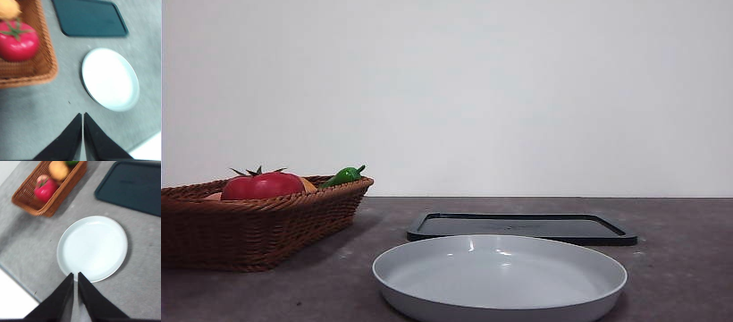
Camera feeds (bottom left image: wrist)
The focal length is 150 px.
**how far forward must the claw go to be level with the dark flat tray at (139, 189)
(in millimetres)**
About 335mm, forward only.

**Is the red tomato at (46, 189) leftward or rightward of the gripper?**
Hmm, left.

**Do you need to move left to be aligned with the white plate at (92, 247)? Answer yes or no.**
No.

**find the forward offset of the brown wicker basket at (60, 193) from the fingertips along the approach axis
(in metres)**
0.402m from the fingertips.

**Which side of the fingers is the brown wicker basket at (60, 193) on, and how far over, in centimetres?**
My estimate is 4.6cm to the left.

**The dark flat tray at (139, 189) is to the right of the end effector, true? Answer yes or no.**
Yes.

